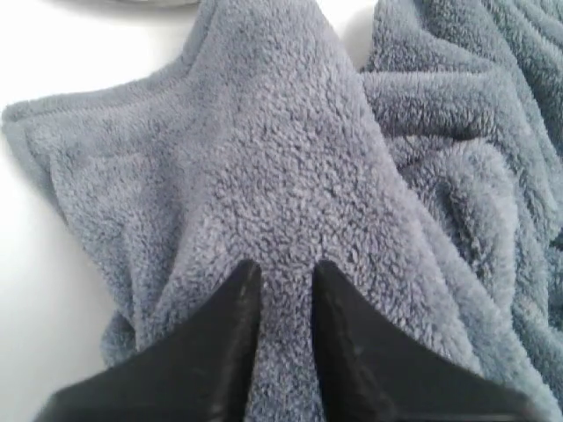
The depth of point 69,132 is 9.5 in.
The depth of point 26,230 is 9.9 in.
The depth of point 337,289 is 3.9 in.
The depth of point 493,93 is 7.3 in.
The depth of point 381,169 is 5.8 in.
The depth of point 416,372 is 2.5 in.
